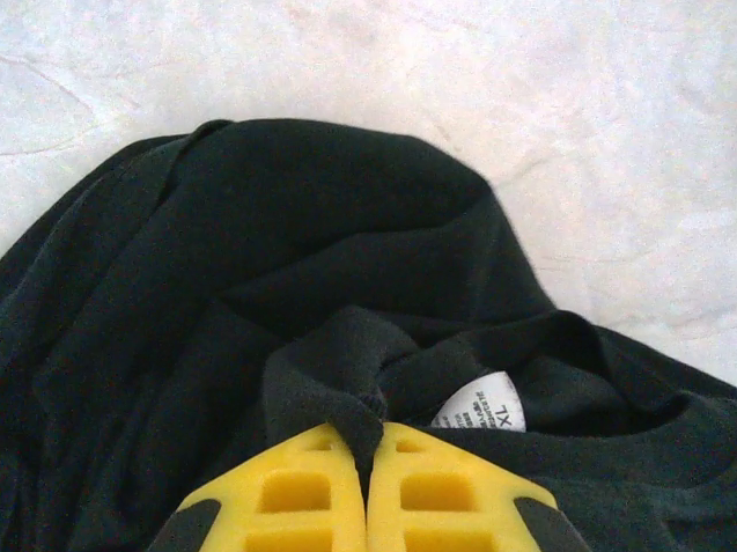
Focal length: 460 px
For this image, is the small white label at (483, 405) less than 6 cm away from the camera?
No.
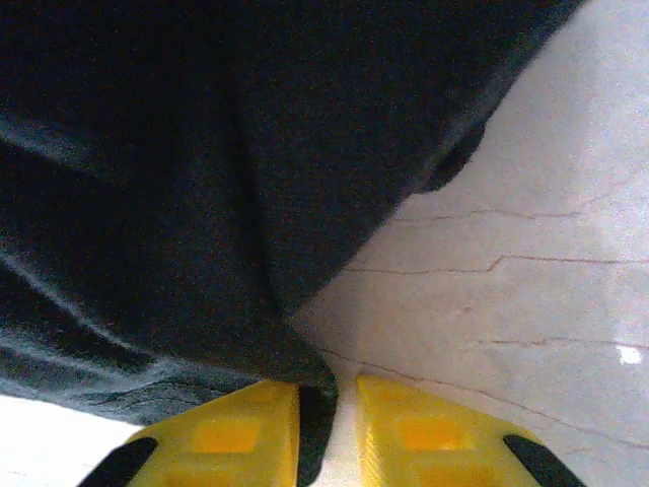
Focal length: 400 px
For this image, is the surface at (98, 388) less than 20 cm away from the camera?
Yes.
